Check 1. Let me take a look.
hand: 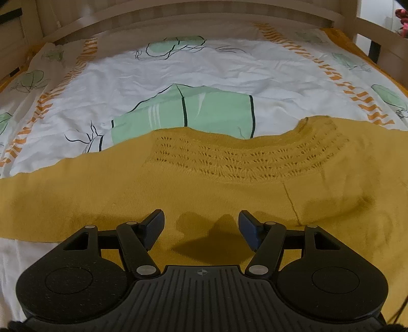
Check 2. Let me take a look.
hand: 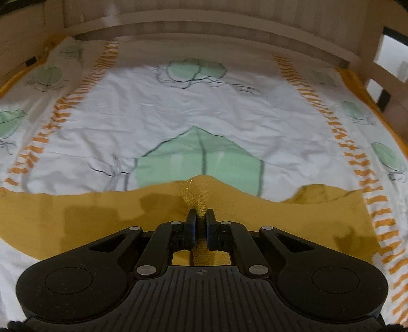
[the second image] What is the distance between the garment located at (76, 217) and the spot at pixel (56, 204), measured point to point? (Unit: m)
0.056 m

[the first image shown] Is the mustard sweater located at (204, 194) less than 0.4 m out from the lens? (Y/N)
Y

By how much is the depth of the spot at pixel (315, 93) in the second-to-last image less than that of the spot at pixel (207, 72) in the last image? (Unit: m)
0.320 m

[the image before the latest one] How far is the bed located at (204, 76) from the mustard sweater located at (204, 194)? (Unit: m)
0.284 m

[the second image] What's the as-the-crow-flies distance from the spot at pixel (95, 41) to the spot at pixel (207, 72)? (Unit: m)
0.671 m

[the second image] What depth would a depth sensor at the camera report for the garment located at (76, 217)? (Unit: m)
0.246 m

